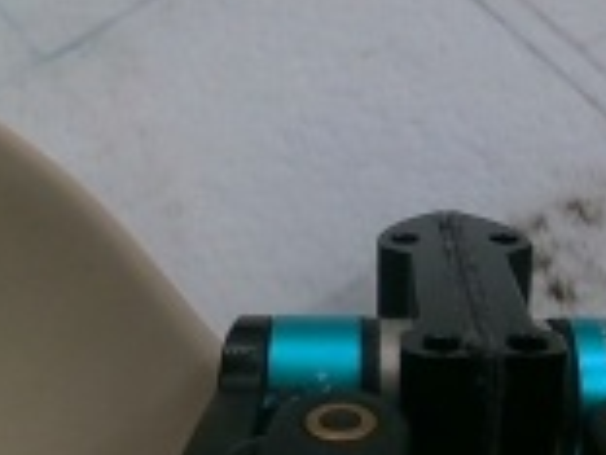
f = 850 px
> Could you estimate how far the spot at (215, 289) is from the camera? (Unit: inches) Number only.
4.6
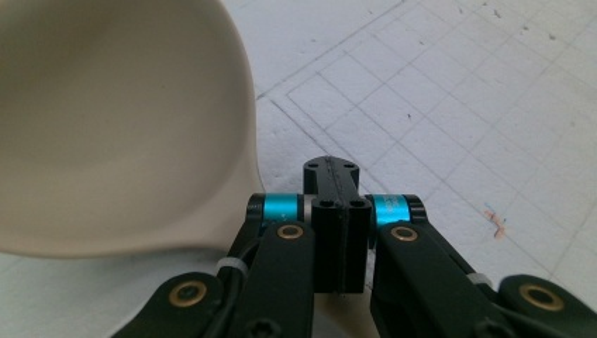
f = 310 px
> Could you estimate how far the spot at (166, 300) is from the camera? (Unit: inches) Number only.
2.1
